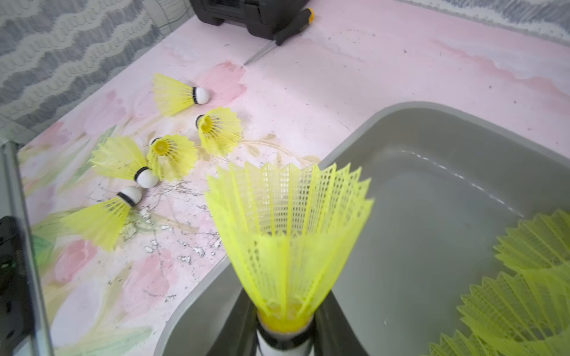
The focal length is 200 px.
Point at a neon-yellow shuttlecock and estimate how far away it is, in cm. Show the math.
Pixel: (177, 95)
Edge pixels: (172, 114), (183, 83)
Apparent span = √((183 - 172)² + (114 - 83)²) = 33 px
True span ≈ 5.3 cm
Depth = focal length · true span / apparent span = 200 · 5.3 / 33 = 32.1 cm
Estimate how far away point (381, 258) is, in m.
0.20
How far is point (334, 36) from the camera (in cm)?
36.2
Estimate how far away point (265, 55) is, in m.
0.38
